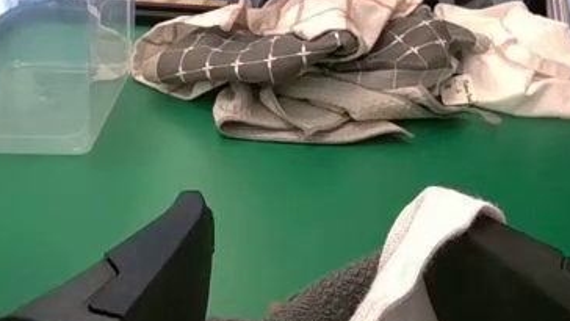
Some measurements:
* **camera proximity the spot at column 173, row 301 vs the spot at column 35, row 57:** spot at column 173, row 301
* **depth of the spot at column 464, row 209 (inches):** 4
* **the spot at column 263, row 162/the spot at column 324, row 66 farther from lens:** spot at column 324, row 66
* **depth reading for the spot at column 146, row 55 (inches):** 22
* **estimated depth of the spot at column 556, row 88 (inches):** 22
